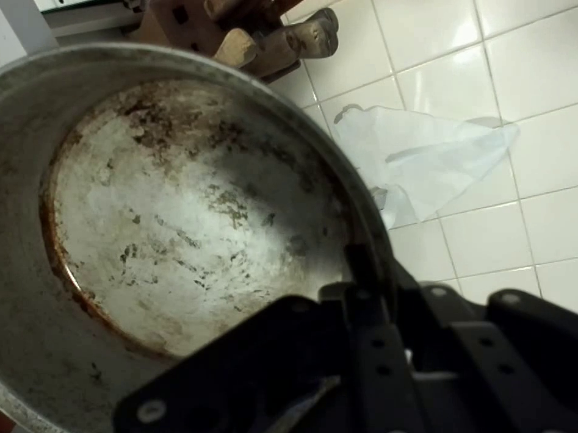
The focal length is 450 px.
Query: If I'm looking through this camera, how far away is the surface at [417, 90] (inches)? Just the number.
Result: 23.5
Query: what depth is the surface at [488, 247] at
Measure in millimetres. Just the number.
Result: 677
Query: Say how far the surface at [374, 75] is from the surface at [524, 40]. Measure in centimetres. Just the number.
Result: 18.1
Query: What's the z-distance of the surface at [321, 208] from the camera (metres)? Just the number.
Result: 0.181
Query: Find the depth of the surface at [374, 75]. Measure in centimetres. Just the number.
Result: 60.4
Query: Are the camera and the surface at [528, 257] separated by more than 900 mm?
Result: Nope
